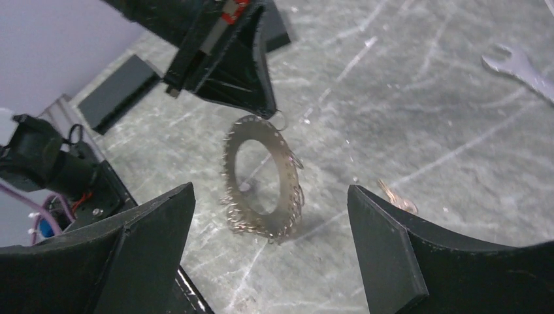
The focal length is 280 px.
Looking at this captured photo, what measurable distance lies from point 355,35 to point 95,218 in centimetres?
49.7

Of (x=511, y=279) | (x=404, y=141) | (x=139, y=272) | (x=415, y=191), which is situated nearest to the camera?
(x=511, y=279)

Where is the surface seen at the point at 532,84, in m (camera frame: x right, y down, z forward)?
(0.290, -0.083, 0.325)

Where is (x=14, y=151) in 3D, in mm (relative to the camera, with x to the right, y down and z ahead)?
(-338, -5, 355)

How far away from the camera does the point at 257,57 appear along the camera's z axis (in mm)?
213

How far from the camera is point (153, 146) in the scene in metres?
0.48

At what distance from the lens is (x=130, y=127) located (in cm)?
52.1

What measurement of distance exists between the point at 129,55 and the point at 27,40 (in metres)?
0.18

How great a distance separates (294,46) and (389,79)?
17.6 cm

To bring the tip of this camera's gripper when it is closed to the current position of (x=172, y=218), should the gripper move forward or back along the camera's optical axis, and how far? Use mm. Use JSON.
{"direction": "back", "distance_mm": 31}

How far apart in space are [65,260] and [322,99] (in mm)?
382

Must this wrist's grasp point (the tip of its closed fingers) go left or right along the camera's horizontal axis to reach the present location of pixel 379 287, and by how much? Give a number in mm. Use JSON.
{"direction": "right", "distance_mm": 41}

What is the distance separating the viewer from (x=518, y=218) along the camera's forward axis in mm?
272

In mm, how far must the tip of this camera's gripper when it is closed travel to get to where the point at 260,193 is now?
227

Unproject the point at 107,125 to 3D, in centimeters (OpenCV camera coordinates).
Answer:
(-33.3, -5.7, 53.7)

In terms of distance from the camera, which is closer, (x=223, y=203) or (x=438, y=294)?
(x=438, y=294)

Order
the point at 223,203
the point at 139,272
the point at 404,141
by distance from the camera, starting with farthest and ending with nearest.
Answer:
the point at 223,203
the point at 404,141
the point at 139,272

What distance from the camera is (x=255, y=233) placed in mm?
344

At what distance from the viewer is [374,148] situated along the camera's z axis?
35.2 cm

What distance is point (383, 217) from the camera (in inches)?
3.76

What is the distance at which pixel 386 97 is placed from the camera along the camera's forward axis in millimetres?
381

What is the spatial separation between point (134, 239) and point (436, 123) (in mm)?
351

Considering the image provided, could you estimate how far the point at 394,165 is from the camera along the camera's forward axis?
33.4 cm

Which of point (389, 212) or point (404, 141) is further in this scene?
point (404, 141)

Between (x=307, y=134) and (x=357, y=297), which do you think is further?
(x=307, y=134)

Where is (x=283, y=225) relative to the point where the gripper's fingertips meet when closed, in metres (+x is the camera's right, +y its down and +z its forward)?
(0.007, 0.054, 0.147)

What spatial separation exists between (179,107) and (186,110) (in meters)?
0.02
